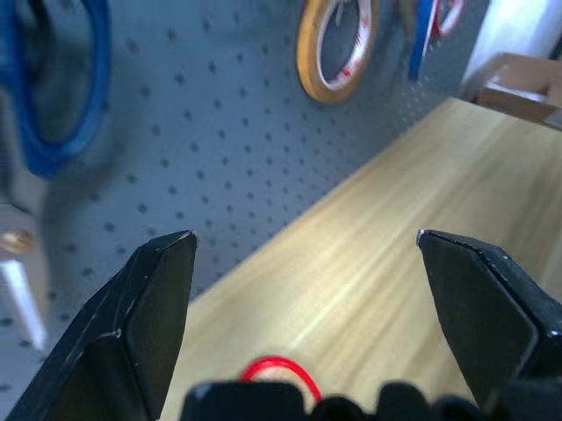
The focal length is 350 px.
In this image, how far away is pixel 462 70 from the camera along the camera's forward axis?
61.4 centimetres

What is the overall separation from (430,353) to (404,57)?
32.9cm

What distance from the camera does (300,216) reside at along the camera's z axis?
40.8 cm

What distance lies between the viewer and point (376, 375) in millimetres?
278

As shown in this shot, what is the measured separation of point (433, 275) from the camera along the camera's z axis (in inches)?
3.91

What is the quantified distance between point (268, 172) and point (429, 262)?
22.7 centimetres

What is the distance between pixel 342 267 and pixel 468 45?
0.48m

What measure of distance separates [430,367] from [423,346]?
19mm

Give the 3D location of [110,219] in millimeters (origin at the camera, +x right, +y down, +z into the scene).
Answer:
(-106, 4, 214)

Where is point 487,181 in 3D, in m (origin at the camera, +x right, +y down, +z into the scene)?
(0.279, -0.042, 0.457)

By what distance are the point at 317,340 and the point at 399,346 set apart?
7.1 centimetres

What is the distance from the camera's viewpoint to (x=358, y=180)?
45.6 centimetres

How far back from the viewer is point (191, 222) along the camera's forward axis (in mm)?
272

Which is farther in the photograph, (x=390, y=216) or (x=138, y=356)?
(x=390, y=216)

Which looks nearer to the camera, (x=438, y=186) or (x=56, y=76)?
(x=56, y=76)

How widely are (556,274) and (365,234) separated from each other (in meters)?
0.20

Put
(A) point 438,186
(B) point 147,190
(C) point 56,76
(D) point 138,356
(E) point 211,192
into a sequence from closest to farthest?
(D) point 138,356 → (C) point 56,76 → (B) point 147,190 → (E) point 211,192 → (A) point 438,186

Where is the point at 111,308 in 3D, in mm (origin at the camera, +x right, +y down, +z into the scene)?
(-32, 18, 65)

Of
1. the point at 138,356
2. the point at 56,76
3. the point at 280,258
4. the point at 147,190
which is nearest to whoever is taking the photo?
the point at 138,356

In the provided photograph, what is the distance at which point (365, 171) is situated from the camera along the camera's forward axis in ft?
1.54

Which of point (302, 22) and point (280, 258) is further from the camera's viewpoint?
point (280, 258)

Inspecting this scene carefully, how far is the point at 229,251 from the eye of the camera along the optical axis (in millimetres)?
331

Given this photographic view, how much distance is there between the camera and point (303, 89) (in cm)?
29.6
